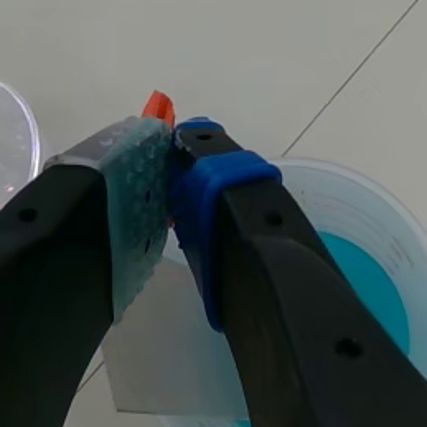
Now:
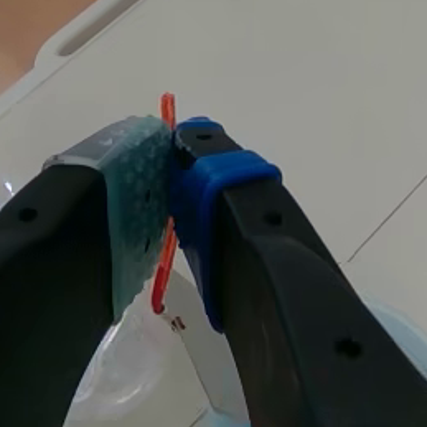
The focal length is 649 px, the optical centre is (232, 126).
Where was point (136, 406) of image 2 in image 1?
hidden
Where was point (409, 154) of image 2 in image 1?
[368, 5]
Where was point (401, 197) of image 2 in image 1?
[360, 54]
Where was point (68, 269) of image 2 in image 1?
on the gripper
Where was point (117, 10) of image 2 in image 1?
out of view
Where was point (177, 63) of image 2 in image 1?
out of view
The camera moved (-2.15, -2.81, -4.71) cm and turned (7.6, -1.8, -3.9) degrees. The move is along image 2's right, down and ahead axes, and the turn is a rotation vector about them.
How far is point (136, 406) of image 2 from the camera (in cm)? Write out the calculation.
Same point in image 1: hidden, so can't triangulate
Depth by eye ≈ 32.8 cm
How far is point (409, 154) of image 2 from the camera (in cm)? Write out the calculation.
Same point in image 1: (368, 5)
Lens distortion: small
Corrected for the turn = (368, 5) rotated by (-7.6, 1.8, 3.9) degrees = (392, 102)
Parallax in y = 102 − 154 = -52 px
Pixels from centre = 102 − 126 = -24 px
Depth = (focal length × move down − pixels from centre × move ahead) ÷ parallax = (649 × (-2.81) − (-24) × (-4.71)) ÷ (-52) = (-1823.69 − 113.04) ÷ (-52) = -1936.73 ÷ (-52) = 37.2 cm
